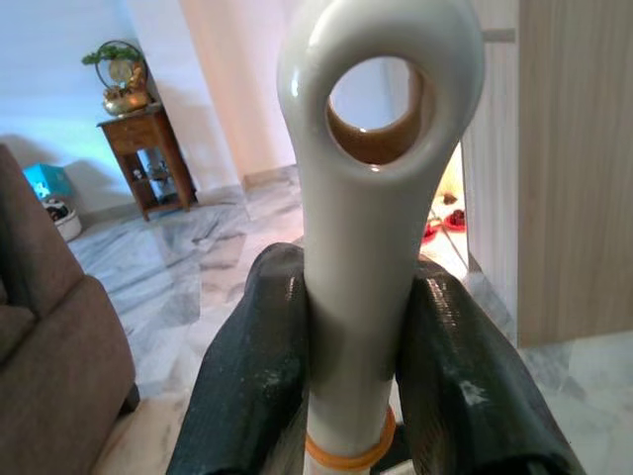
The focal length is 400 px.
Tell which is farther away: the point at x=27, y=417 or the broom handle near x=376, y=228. point at x=27, y=417
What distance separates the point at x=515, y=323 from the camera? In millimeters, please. 1074
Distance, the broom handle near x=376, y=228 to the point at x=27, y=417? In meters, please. 1.016
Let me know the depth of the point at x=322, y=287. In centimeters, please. 7.0
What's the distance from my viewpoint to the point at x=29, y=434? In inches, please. 31.6
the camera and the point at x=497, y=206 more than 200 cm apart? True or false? false
